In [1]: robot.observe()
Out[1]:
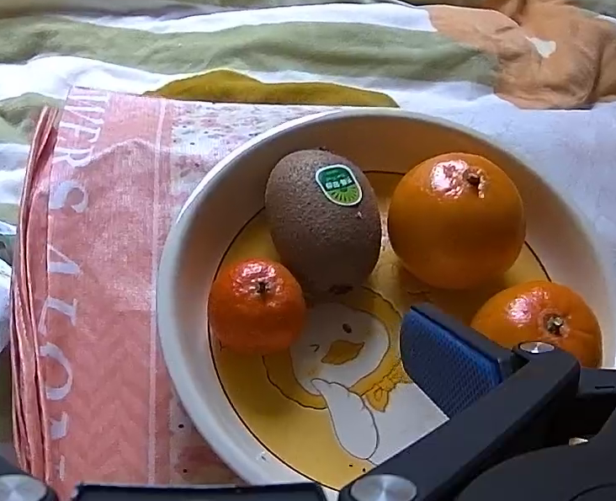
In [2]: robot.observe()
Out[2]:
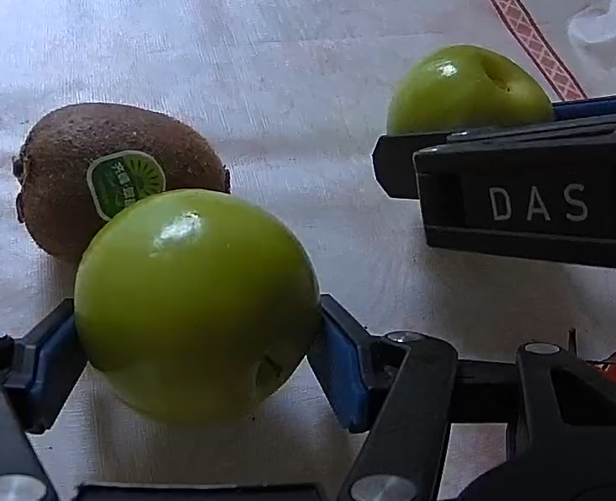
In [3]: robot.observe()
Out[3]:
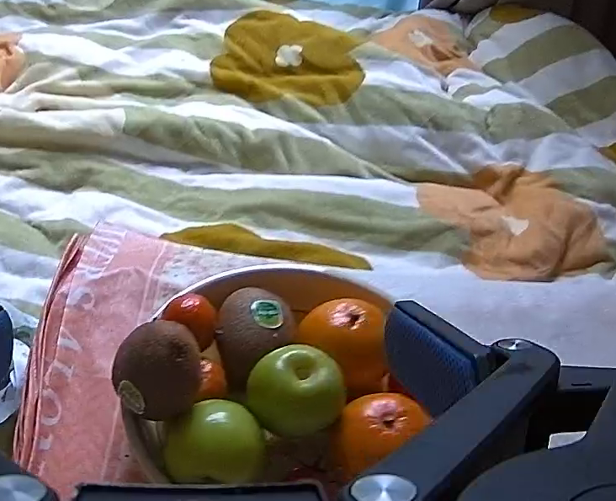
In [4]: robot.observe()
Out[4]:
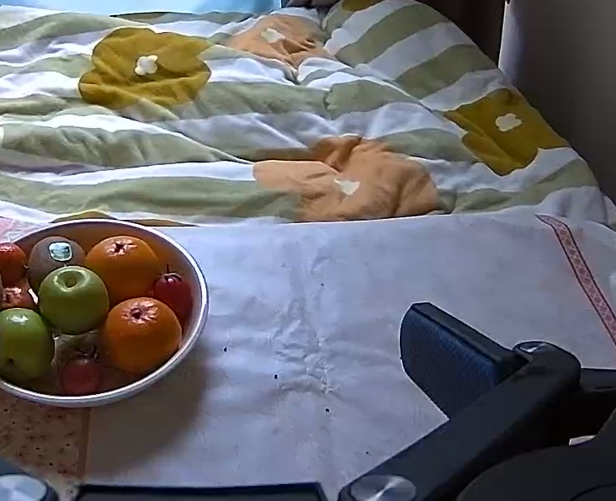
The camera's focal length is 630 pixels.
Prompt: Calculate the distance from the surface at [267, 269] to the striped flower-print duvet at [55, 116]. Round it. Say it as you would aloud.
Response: Sixty-eight centimetres

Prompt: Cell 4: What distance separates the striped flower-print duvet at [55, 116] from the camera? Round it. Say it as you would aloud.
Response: One hundred four centimetres

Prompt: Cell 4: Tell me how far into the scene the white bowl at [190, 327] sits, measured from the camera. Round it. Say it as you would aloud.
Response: Forty-seven centimetres

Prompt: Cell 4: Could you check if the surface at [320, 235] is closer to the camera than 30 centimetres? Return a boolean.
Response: False

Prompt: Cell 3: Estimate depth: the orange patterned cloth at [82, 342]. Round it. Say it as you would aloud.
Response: Thirty-nine centimetres

